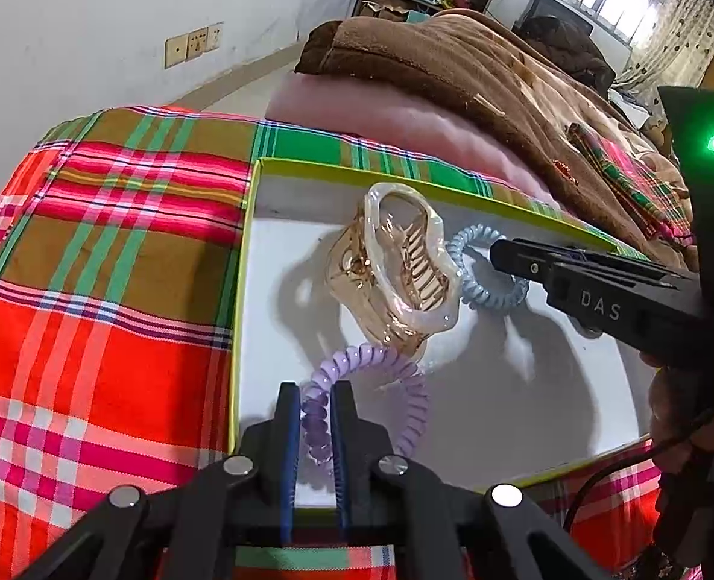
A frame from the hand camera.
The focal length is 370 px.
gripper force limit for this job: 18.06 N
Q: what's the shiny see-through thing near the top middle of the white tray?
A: a hair claw clip
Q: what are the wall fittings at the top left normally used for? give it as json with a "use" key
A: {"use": "plugging in electrical devices"}
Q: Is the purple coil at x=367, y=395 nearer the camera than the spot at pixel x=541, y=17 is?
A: Yes
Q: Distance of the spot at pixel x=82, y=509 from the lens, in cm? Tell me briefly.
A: I'd say 8.2cm.
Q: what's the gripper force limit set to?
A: 18.06 N
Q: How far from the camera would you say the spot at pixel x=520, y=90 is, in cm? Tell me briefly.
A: Roughly 52.1cm.
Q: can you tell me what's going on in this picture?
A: a black gripper is reaching over a white tray with a green rim that holds some hair accessories, set on a bright plaid cloth with blankets behind it.
